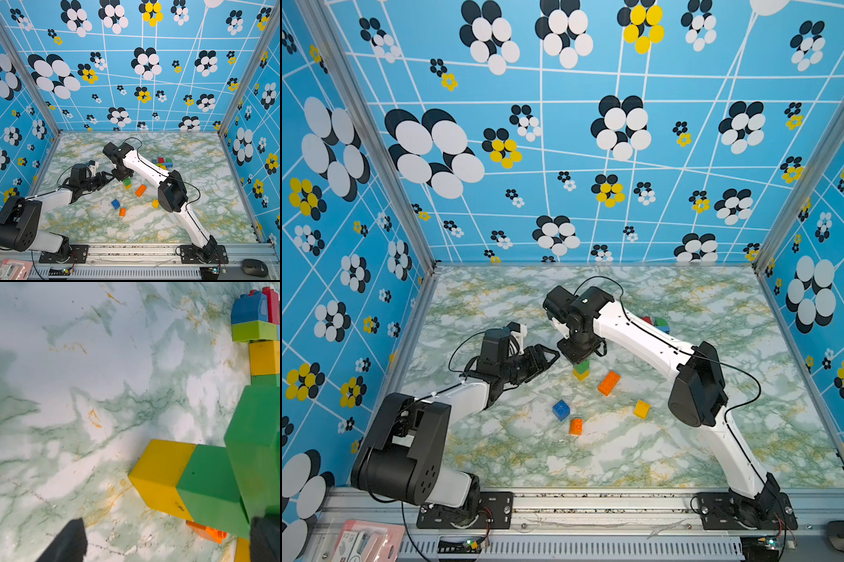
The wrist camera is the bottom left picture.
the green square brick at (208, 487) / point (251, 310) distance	21 cm.
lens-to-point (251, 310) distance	28 cm.
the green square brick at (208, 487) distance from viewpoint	16 cm.
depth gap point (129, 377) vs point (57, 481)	3 cm.
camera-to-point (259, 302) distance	28 cm.
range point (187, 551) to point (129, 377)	15 cm.
